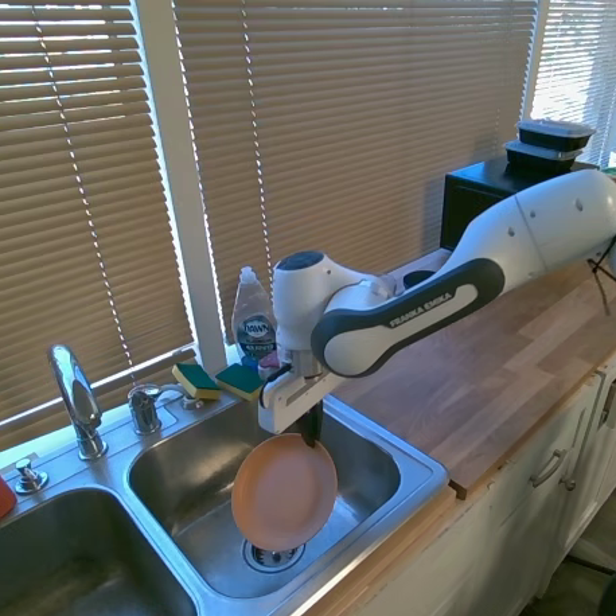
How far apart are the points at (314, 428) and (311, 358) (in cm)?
16.8
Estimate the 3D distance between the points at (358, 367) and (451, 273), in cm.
16.8
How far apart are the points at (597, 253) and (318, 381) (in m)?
0.450
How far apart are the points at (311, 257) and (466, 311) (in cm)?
23.9
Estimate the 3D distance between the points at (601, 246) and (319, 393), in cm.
47.1
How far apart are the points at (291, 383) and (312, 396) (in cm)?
7.0
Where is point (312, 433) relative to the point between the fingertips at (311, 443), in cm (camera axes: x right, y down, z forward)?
0.4, -2.2, -2.7
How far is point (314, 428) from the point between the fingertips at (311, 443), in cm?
4.3
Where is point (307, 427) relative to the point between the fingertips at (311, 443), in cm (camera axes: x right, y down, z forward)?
-0.4, -3.6, -4.2
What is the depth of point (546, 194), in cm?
65.3
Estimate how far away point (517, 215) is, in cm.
65.9
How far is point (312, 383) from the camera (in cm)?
86.8
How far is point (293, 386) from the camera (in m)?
0.821
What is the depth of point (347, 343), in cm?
68.2
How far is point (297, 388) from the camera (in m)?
0.833
